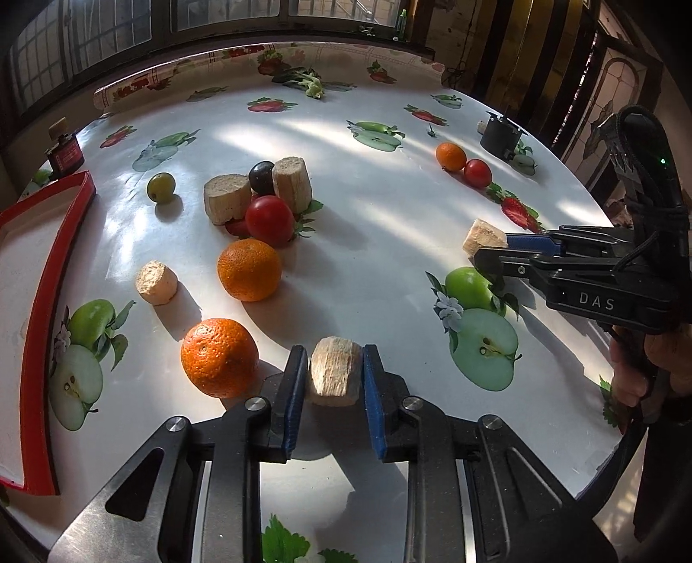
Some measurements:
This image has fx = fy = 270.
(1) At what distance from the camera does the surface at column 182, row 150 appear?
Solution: 24.4 centimetres, roughly.
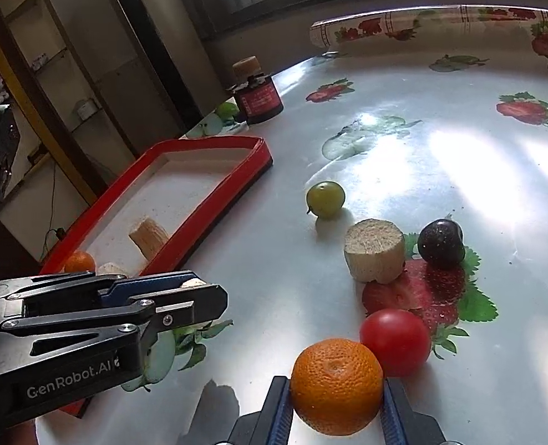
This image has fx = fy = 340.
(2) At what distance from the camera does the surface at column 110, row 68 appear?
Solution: 178.6 centimetres, roughly.
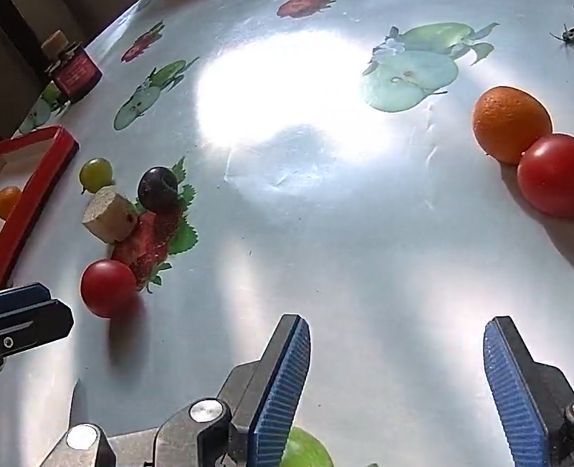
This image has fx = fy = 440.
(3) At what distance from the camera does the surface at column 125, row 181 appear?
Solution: 32.3 centimetres, roughly.
